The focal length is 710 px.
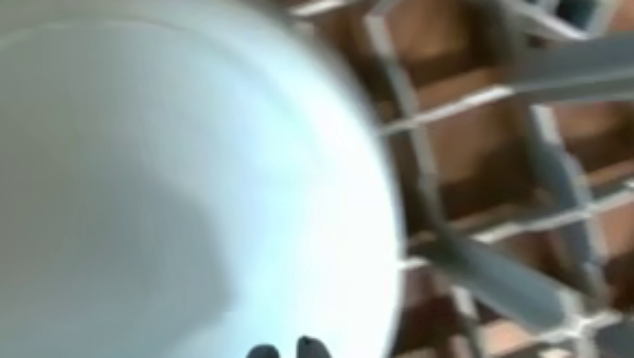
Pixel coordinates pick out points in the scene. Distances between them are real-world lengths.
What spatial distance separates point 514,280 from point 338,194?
0.150ft

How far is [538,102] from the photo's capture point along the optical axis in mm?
196

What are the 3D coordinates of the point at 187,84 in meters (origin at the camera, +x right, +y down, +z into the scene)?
(-0.021, -0.015, 0.115)

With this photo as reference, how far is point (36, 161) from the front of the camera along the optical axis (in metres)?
0.115

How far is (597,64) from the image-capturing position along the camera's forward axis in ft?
0.561

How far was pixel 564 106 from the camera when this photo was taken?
0.697ft

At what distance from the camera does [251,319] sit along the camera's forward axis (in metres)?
0.119

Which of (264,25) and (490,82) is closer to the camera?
(264,25)

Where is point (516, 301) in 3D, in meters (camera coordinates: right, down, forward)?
(0.038, 0.023, 0.140)

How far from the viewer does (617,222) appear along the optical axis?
8.54 inches

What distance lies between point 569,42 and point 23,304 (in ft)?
0.509

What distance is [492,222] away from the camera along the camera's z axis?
0.688 ft

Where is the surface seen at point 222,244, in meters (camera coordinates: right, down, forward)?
(-0.016, 0.011, 0.118)

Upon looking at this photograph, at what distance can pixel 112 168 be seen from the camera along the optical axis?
11.6cm

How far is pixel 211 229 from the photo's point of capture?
11.7 centimetres

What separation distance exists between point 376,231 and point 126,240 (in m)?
0.042

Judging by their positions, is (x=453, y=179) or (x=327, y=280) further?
(x=453, y=179)

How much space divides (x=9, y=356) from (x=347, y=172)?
0.064m

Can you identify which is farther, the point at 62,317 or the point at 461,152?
the point at 461,152

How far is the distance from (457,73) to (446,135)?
18 mm
